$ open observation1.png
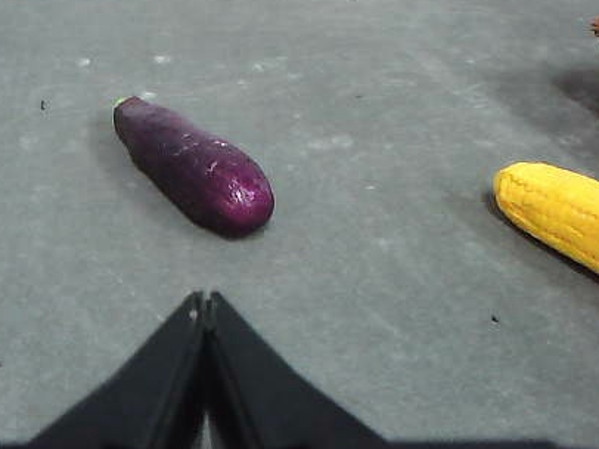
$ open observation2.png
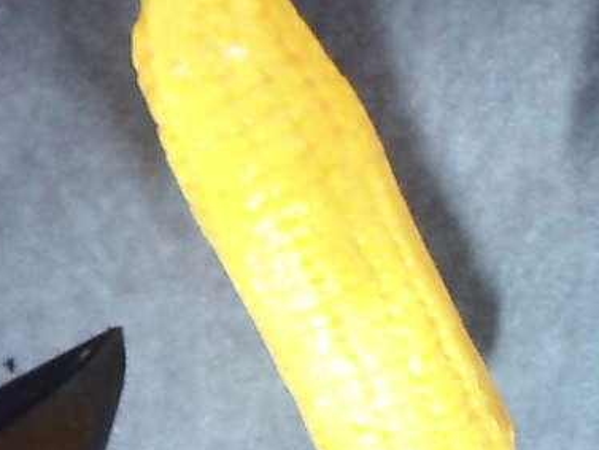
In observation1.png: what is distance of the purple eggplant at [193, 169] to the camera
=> From the look of it, the purple eggplant at [193, 169] is 0.347 metres from the camera.
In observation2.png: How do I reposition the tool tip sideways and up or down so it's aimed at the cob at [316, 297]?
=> Getting the TCP in line with the cob at [316, 297] takes 0.010 metres to the left and 0.008 metres up.
